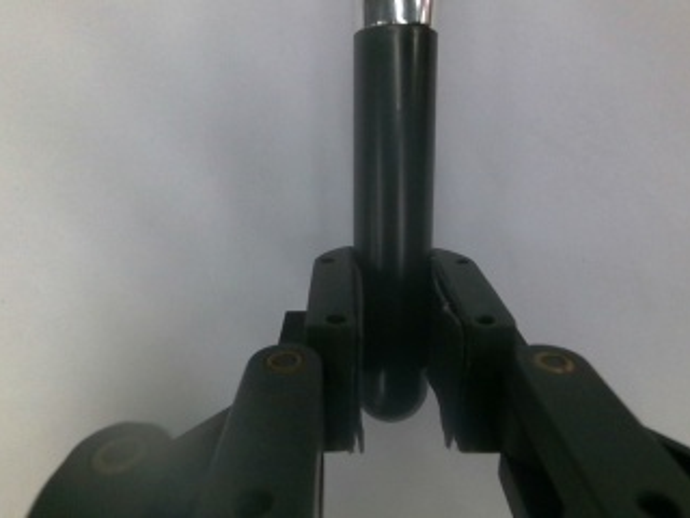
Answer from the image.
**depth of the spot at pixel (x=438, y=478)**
Looks like 13 cm.

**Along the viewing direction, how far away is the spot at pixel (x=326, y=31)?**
It's about 12 cm away.

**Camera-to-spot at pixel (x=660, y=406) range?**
Roughly 12 cm from the viewpoint.

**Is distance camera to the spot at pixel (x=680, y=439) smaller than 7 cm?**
nope

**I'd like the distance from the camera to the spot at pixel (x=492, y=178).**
The depth is 12 cm.

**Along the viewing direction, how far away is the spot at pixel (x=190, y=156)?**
Approximately 12 cm.

